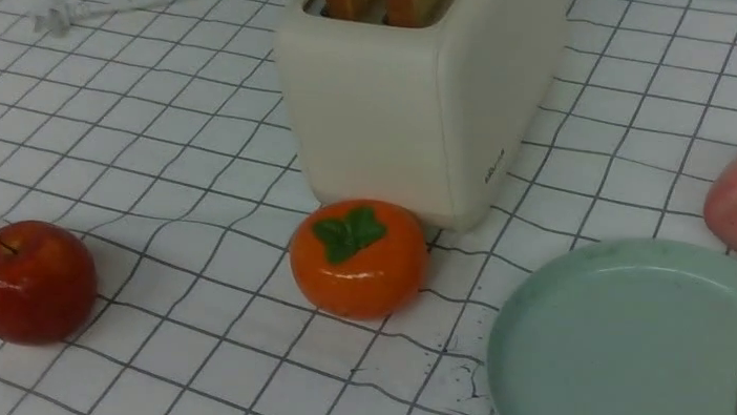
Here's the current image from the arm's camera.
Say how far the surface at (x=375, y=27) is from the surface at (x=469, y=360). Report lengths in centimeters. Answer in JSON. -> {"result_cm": 21.1}
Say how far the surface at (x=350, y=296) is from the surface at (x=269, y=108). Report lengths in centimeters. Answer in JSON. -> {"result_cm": 27.8}
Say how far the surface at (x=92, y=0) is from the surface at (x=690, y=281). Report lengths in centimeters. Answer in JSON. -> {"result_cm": 70.5}
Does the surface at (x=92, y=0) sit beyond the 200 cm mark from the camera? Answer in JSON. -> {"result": false}
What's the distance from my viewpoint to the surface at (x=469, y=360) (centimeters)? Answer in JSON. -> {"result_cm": 58.6}
